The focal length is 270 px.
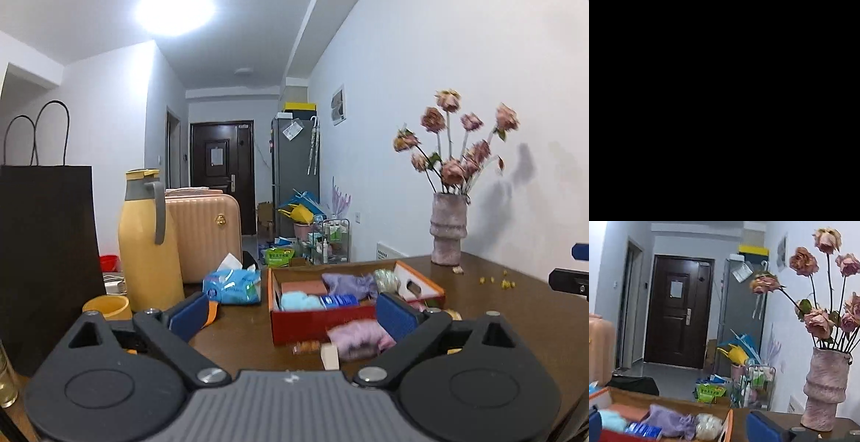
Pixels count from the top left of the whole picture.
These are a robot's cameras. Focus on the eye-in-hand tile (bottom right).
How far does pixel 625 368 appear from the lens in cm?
403.1

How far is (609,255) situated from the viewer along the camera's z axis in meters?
2.965

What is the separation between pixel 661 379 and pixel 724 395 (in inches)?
53.95

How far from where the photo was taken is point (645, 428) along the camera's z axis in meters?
0.523

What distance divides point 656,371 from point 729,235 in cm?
275.1

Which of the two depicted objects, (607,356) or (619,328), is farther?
(619,328)

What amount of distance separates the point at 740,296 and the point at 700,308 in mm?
1815

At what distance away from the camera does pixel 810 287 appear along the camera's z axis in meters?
1.617

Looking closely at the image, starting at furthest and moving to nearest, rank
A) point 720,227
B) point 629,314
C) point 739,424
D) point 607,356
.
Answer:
point 720,227 → point 629,314 → point 607,356 → point 739,424

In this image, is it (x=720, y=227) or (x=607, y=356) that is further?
(x=720, y=227)

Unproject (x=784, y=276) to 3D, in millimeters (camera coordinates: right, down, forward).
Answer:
(562, -502, 2393)

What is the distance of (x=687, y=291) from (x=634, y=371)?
179.1cm

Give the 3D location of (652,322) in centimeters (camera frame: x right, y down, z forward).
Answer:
(-133.6, -17.9, 490.4)

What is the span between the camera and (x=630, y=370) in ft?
13.453

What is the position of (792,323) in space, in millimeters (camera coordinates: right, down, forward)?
(521, -68, 2000)

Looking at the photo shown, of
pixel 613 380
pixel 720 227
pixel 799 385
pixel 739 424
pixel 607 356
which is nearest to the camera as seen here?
pixel 739 424

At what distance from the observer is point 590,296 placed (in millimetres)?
2722

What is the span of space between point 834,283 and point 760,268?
2.079 metres

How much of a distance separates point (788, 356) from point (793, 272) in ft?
2.171

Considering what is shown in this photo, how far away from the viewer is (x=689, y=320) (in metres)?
4.932

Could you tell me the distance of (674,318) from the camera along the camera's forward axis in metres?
4.919

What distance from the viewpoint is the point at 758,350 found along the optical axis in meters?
3.262

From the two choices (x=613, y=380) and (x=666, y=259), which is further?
(x=666, y=259)
